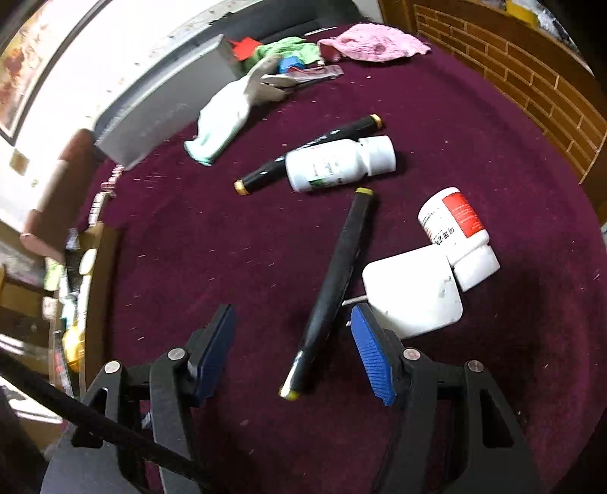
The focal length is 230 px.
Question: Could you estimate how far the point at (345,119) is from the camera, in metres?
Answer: 0.205 m

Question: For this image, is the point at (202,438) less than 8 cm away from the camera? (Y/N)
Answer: N

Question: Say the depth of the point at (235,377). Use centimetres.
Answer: 14.4 cm

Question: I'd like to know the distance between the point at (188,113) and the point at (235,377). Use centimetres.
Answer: 37.6 cm

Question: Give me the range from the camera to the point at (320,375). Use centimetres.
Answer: 12.7 cm

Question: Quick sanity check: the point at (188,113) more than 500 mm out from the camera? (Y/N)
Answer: N

